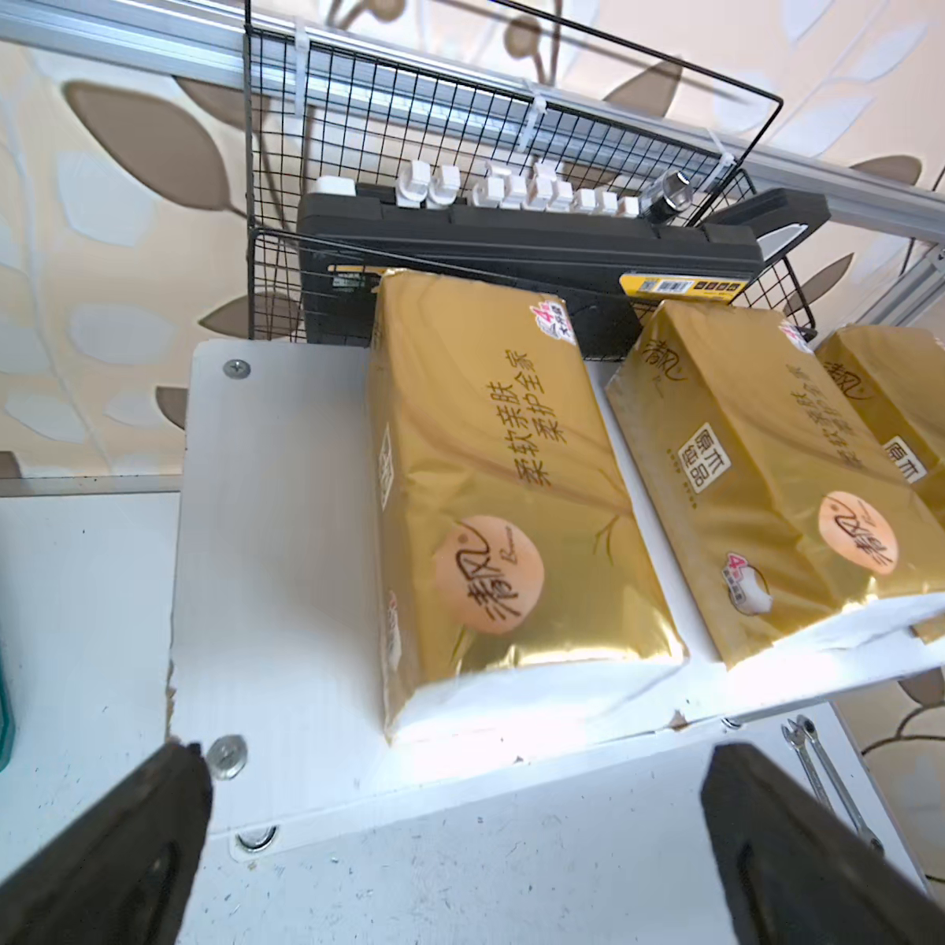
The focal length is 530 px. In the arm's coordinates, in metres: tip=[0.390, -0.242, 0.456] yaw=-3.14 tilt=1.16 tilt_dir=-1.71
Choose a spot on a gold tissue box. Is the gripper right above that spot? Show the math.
Gold tissue box: pixel (491, 490)
Going straight down, the gripper lands at: (293, 887)
Error right in the picture ≈ 0.017 m
Error up in the picture ≈ 0.076 m
Picture right, in the arm's axes = (cos(yaw), sin(yaw)) = (cos(-3.14), sin(-3.14)) = (-1.000, -0.002)
Picture up, in the arm's axes = (-sin(yaw), cos(yaw)) = (0.002, -1.000)
Move = error right · picture right + error up · picture up = 0.017 · (-1.000, -0.002) + 0.076 · (0.002, -1.000) = (-0.017, -0.076) m
Target = tip + move = (0.390, -0.242) + (-0.017, -0.076) = (0.373, -0.318) m
Distance to move = √((-0.017)² + (-0.076)²) = 0.078 m
Lined up (within 0.02 m)? 0.078 ≥ 0.02, so no
